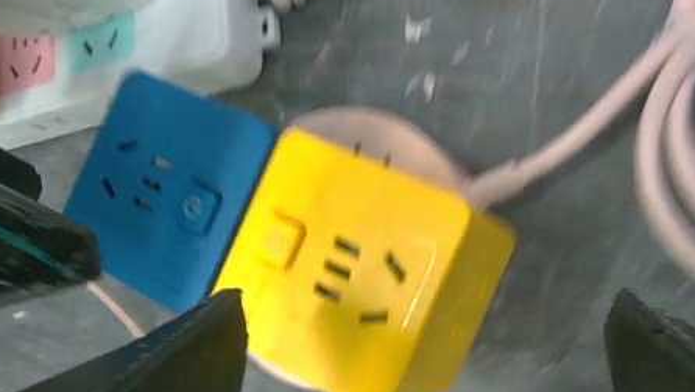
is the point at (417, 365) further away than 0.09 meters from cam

yes

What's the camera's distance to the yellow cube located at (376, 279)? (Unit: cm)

about 16.9 centimeters

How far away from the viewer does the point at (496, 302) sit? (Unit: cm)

about 24.1 centimeters

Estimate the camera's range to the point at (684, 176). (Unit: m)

about 0.211 meters

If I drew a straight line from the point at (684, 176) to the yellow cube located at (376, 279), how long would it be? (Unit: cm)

about 11.5 centimeters

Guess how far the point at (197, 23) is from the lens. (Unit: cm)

about 28.1 centimeters

